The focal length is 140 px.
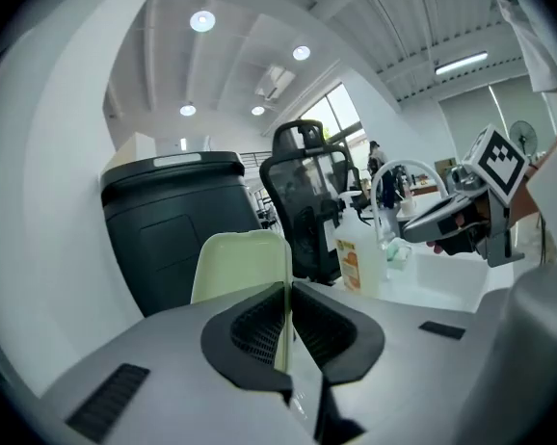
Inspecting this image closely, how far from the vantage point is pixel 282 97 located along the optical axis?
5022mm

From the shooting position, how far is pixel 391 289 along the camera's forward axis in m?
0.383

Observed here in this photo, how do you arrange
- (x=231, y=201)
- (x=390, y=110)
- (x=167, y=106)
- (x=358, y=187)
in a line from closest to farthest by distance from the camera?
(x=231, y=201)
(x=358, y=187)
(x=390, y=110)
(x=167, y=106)

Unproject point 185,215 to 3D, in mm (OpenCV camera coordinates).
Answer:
(-276, -19, 395)

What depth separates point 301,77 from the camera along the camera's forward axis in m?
4.047

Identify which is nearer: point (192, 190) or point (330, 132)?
point (192, 190)

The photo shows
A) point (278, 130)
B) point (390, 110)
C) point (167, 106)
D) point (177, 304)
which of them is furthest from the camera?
point (167, 106)

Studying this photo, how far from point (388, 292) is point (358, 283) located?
181 millimetres

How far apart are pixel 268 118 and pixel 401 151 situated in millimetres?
5799

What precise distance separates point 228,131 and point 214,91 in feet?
5.566

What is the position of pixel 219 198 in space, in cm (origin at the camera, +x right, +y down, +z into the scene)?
(-19.9, -7.7, 46.6)

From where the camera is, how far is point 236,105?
4965 mm

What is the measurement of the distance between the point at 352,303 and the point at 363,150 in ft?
19.588

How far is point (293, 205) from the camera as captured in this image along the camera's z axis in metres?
0.724

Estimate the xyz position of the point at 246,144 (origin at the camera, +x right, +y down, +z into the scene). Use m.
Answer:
(-1.438, -3.360, 5.776)

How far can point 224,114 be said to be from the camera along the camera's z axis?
4.994 metres

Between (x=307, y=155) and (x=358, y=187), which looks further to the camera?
(x=358, y=187)

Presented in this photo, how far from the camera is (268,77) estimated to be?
3789 millimetres

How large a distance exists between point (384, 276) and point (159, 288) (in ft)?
2.224

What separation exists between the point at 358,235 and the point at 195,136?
20.568ft

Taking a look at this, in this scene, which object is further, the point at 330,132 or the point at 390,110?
the point at 330,132

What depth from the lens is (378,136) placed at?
3.596 meters

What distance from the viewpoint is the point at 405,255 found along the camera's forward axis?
40.8 centimetres
